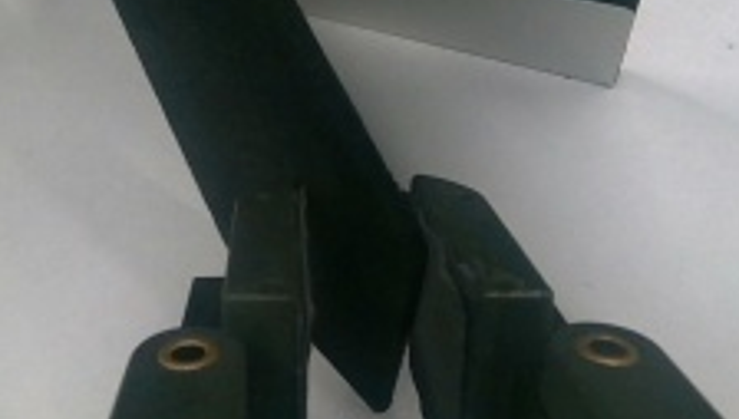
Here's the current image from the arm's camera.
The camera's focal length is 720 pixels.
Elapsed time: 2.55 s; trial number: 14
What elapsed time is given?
The elapsed time is 2.55 s.
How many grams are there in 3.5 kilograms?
3500 grams
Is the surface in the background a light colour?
Yes, the background surface is whitish.
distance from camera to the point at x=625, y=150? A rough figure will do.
15 centimeters
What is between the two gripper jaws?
A long, flat black piece
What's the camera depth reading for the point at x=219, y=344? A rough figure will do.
7 centimeters
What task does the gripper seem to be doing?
Gripping or handling a flat object
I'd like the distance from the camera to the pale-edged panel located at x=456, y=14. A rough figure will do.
16 centimeters
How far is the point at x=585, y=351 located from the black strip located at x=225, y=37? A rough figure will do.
6 centimeters
